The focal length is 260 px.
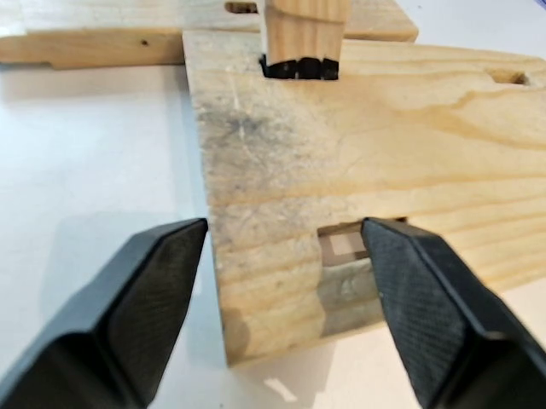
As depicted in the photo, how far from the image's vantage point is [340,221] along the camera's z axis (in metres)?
0.101

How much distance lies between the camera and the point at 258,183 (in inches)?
3.96

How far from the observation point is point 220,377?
0.322 feet

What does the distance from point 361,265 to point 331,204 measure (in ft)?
0.084

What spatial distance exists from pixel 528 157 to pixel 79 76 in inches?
10.04

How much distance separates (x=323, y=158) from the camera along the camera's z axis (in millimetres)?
111

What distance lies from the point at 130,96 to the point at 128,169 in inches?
1.92

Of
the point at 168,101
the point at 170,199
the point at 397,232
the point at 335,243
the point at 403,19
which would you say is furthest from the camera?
the point at 403,19

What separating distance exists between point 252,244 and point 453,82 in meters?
0.161

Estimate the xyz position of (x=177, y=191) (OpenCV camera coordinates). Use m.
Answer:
(-0.049, -0.012, 0.126)

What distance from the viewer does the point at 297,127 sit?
0.115 meters

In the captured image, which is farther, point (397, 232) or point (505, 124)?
point (505, 124)

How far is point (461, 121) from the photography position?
141 millimetres

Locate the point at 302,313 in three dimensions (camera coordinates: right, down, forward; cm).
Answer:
(0.8, 3.3, 8.7)

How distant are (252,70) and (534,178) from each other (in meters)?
0.158

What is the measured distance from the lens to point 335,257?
0.099 m

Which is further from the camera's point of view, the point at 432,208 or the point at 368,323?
the point at 432,208

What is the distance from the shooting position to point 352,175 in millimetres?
110

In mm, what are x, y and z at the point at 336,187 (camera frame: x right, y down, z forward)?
(24, -12, 106)

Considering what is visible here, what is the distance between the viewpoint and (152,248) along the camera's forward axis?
2.63 inches

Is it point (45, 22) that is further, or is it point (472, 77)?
point (472, 77)

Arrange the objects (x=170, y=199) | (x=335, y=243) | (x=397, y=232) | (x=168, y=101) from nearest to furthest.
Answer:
(x=397, y=232), (x=335, y=243), (x=170, y=199), (x=168, y=101)

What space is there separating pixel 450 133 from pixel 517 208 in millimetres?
48
